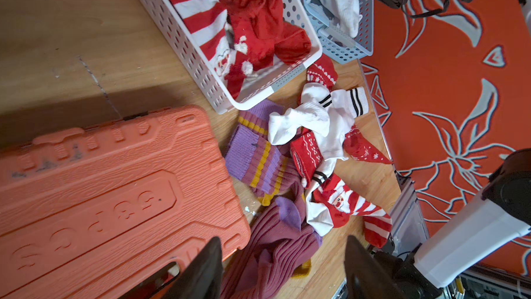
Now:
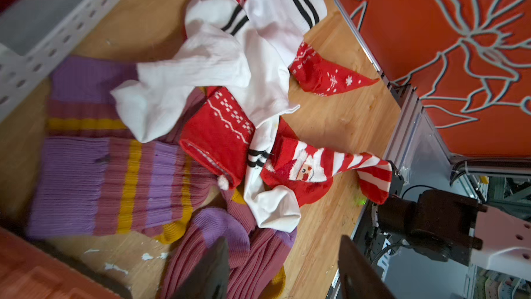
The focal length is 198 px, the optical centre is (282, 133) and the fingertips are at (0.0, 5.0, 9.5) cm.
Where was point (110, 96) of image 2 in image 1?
[267, 116]
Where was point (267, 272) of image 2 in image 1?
[303, 255]
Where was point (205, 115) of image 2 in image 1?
[299, 142]
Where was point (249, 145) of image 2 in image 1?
[316, 168]
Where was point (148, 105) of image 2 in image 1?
[280, 128]
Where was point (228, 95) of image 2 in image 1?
[313, 137]
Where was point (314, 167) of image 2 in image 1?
[344, 200]
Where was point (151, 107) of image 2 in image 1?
[282, 129]
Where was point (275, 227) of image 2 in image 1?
[315, 227]
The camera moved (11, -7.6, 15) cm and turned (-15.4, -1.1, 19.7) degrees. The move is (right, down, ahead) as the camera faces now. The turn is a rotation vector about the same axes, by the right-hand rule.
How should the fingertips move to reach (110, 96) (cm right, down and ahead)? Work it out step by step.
Same point in image 1: (267, 116)
Lens distortion: small
Corrected for the turn = (267, 116) rotated by (15.4, 1.1, -19.7) degrees = (255, 67)
Parallax in x = 255 - 110 = 145 px
Pixels from centre = 255 - 282 = -27 px
Depth = (focal length * move right - pixels from centre * move ahead) / parallax = (198 * 11 - (-27) * 15) / 145 = (2178 - (-405)) / 145 = 2583 / 145 = 17.8 cm
Right of the camera ~ -15.5 cm
Down from the camera ~ -3.1 cm
Offset = (right, down, depth) - fingertips = (-15.5, -3.1, 17.8) - (0.0, 5.0, 9.5) = (-15.5, -8.1, 8.3) cm
If I closed now, would that point be between the fingertips? no
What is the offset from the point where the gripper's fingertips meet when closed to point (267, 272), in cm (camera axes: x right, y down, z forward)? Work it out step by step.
Same point in image 1: (303, 255)
Lens distortion: small
Corrected for the turn = (303, 255) rotated by (15.4, 1.1, -19.7) degrees = (332, 179)
Parallax in y = 179 - 272 = -93 px
Pixels from centre = 179 - 133 = 46 px
Depth = (focal length * move down - pixels from centre * move ahead) / parallax = (198 * (-7.6) - 46 * 15) / (-93) = (-1504.8 - 690) / (-93) = -2194.8 / (-93) = 23.6 cm
Right of the camera ~ -1.7 cm
Down from the camera ~ 15.5 cm
Offset = (right, down, depth) - fingertips = (-1.7, 15.5, 23.6) - (0.0, 5.0, 9.5) = (-1.7, 10.5, 14.1) cm
If I closed now, would that point be between the fingertips? no
